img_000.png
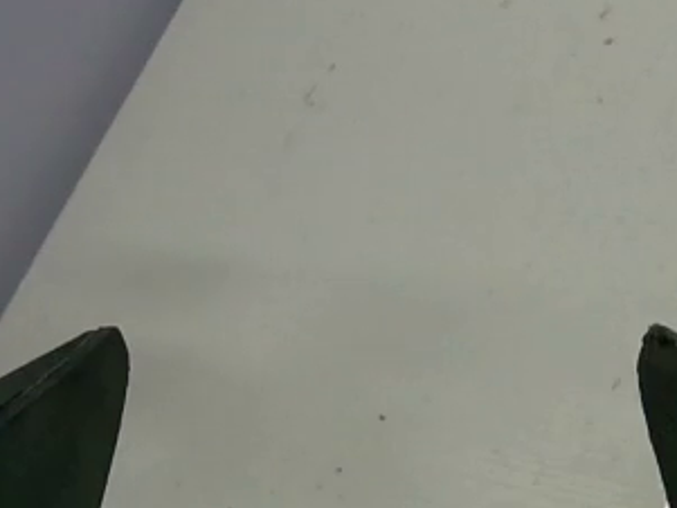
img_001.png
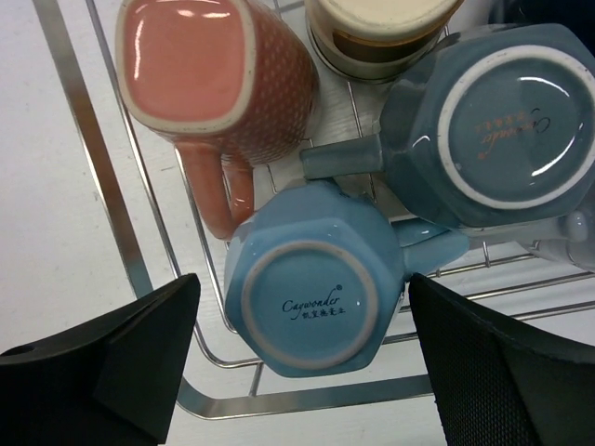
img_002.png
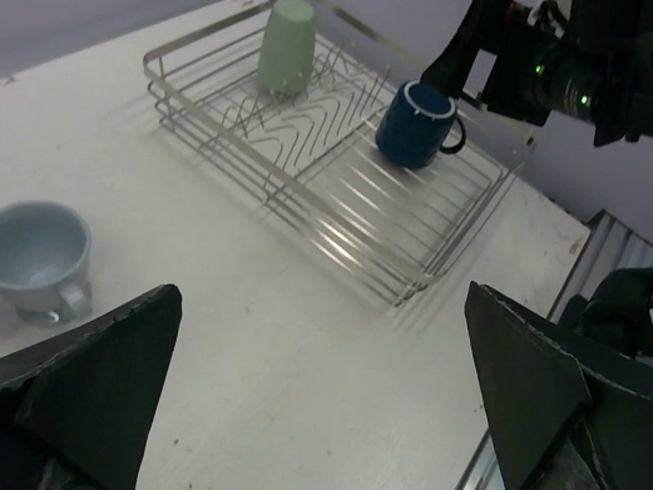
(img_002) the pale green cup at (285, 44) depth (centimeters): 62.5
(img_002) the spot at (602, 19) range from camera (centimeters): 34.7
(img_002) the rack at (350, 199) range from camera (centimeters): 63.6
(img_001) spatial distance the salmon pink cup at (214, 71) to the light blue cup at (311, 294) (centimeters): 8.2
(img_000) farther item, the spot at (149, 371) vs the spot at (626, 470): spot at (149, 371)
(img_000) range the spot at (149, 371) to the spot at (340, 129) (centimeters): 23.2
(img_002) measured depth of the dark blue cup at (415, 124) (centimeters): 60.9
